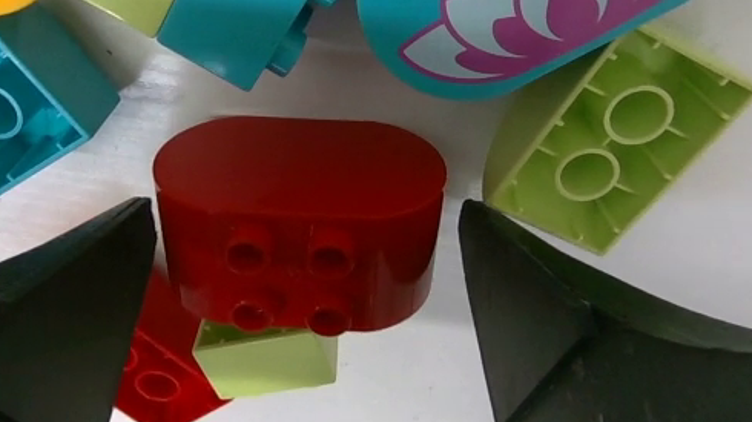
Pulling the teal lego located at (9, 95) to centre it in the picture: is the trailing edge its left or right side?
Left
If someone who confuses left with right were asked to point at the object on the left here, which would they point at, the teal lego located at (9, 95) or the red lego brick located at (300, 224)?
The red lego brick
